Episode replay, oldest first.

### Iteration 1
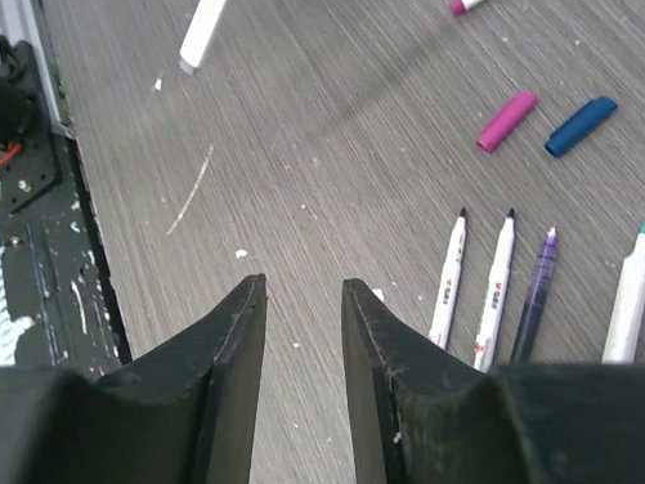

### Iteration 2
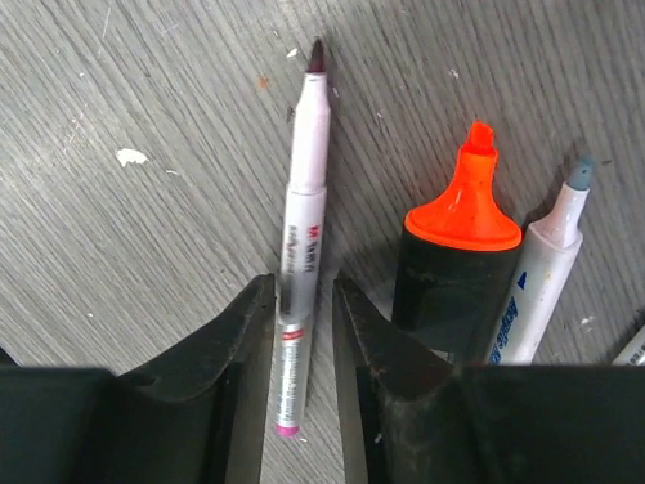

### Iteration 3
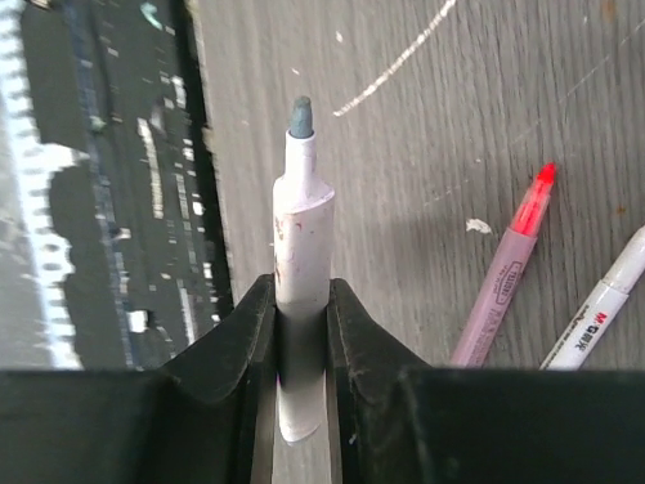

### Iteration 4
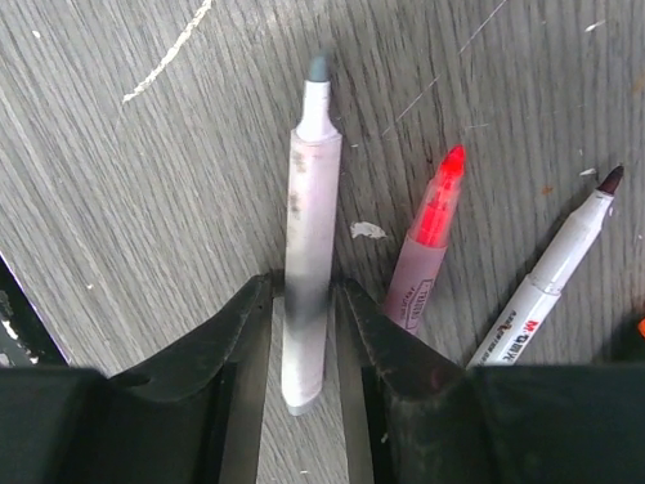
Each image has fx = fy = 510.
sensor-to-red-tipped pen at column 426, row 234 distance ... 12.9 cm.
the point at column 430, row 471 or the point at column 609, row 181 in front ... The point at column 430, row 471.
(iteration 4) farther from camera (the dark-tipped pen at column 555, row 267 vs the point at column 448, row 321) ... The point at column 448, row 321.
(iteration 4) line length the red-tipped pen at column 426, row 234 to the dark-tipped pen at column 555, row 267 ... 3.5 cm.
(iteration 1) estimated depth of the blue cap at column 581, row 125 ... 28.5 cm.
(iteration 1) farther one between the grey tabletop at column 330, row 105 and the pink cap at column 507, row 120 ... The grey tabletop.
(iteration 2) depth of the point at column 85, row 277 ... 17.2 cm.
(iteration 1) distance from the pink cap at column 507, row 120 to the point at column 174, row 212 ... 25.4 cm.
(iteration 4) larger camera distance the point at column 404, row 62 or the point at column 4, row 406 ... The point at column 404, row 62.
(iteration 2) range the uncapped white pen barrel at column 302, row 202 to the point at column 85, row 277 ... 9.2 cm.
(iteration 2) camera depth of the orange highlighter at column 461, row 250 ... 11.6 cm.
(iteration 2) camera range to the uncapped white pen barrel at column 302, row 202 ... 12.6 cm.
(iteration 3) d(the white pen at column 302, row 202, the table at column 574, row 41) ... 12.6 cm.
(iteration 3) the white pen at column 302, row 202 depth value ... 10.4 cm.
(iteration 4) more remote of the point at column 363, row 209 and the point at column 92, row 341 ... The point at column 92, row 341.
